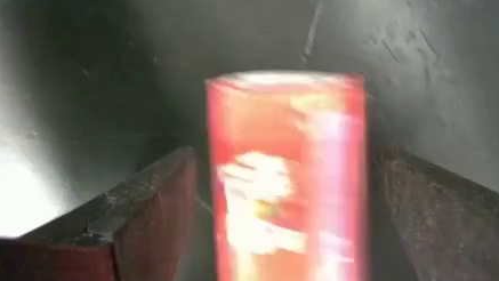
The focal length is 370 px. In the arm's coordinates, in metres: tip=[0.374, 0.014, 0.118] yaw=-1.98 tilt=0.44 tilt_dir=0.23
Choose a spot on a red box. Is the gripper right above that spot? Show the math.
Red box: at (286, 184)
Where the gripper would land: (290, 162)
Error right in the picture ≈ -0.001 m
Error up in the picture ≈ -0.006 m
Picture right, in the arm's axes = (cos(yaw), sin(yaw)) = (cos(-1.98), sin(-1.98)) = (-0.398, -0.917)
Picture up, in the arm's axes = (-sin(yaw), cos(yaw)) = (0.917, -0.398)
Move = error right × picture right + error up × picture up = -0.001 × (-0.398, -0.917) + (-0.006) × (0.917, -0.398) = (-0.005, 0.003) m
New position = tip + move = (0.374, 0.014) + (-0.005, 0.003) = (0.369, 0.017) m
Distance to move = √((-0.005)² + 0.003²) = 0.006 m
Lined up (within 0.02 m)? 0.006 < 0.02, so yes
